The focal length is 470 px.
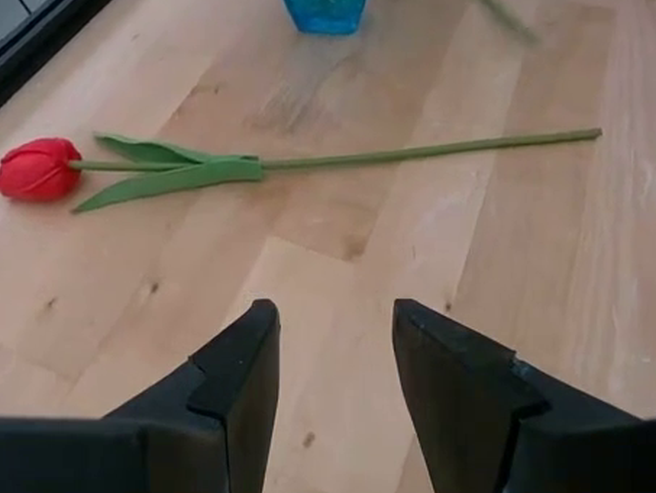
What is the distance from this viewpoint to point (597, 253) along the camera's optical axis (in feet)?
0.76

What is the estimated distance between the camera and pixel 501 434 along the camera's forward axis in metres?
0.06

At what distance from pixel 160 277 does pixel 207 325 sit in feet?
0.12

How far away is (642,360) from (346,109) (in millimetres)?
193

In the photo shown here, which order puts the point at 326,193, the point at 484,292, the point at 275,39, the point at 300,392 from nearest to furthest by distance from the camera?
the point at 300,392
the point at 484,292
the point at 326,193
the point at 275,39

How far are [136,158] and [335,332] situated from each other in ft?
0.49

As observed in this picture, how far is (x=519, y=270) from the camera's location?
22.6cm

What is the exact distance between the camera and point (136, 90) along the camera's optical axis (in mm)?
295

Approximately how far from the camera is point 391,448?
185 millimetres

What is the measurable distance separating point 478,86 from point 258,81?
0.14 metres

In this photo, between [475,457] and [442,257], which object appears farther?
[442,257]

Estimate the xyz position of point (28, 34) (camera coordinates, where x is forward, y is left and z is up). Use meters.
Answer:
(0.299, 0.202, 0.143)

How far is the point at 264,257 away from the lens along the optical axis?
23.0cm

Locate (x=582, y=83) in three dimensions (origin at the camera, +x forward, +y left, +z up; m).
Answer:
(0.292, -0.152, 0.098)

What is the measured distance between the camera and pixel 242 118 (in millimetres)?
280

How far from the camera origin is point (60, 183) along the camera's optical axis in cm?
23.9

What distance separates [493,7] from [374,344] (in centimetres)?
26.0

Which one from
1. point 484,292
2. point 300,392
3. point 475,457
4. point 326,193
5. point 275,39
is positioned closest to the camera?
point 475,457

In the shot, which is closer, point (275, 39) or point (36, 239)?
point (36, 239)

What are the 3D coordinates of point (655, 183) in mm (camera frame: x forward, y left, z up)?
(252, -168, 32)

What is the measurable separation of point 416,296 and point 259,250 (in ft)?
0.26

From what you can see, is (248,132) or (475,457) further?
(248,132)

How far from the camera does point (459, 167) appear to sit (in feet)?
0.85
